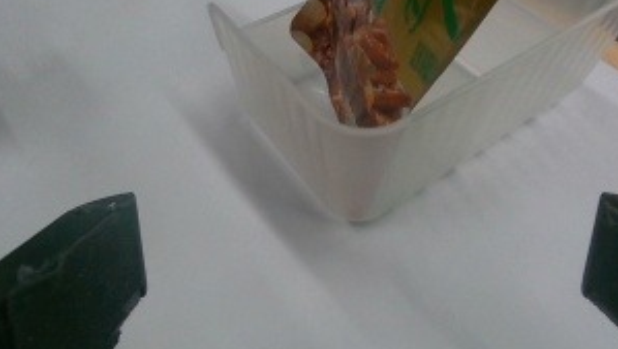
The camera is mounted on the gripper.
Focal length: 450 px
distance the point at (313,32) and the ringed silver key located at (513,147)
This image doesn't seem to have a ringed silver key in it.

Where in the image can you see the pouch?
(393,17)

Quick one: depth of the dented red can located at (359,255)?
I can't answer that: there isn't a dented red can in the photo.

